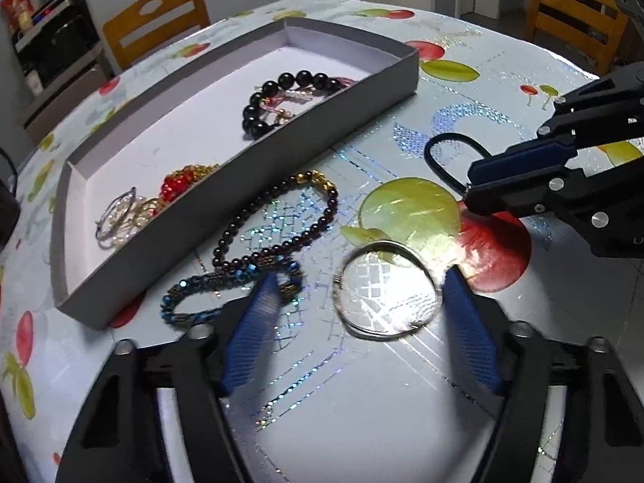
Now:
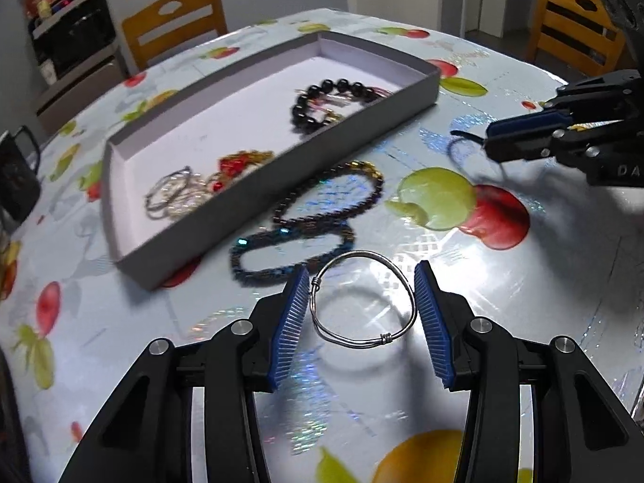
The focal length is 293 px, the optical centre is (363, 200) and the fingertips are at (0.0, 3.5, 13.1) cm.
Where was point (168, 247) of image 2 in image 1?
[110, 283]
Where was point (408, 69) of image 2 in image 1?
[382, 54]
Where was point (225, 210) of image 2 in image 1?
[163, 239]
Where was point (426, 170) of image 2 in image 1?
[397, 182]
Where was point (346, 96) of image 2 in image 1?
[307, 91]
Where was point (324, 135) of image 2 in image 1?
[268, 141]
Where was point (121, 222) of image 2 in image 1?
[73, 253]
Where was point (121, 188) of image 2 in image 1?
[78, 212]
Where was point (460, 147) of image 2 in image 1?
[443, 147]
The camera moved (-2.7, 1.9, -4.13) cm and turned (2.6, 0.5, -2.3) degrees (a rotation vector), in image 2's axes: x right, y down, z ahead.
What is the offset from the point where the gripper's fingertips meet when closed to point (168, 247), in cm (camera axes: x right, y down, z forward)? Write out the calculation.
Same point in image 1: (110, 283)
Lens distortion: too large to triangulate
Depth by eye ~ 14.0 cm
Right of the camera ~ -11.2 cm
Down from the camera ~ 2.7 cm
Offset = (right, down, depth) - fingertips = (-11.2, 2.7, 14.0) - (0.0, 3.5, 13.1) = (-11.2, -0.8, 0.9) cm
Would closing now pinch that exact spot? no
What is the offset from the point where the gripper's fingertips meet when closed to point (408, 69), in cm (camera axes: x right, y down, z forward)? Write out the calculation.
Same point in image 1: (382, 54)
Lens distortion: too large to triangulate
Depth by eye ~ 26.7 cm
Right of the camera ~ 4.5 cm
Down from the camera ~ -13.0 cm
Offset = (right, down, depth) - fingertips = (4.5, -13.0, 26.7) - (0.0, 3.5, 13.1) = (4.5, -16.5, 13.6) cm
Would closing now pinch that exact spot? no
